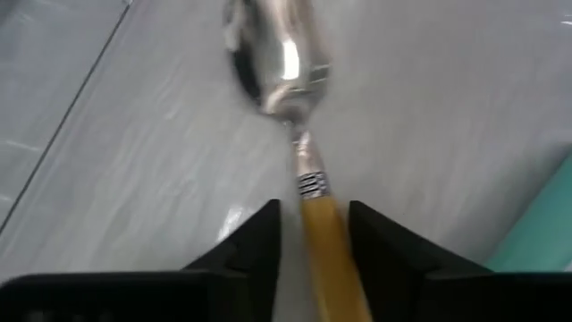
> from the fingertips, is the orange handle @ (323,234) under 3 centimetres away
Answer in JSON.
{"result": true}
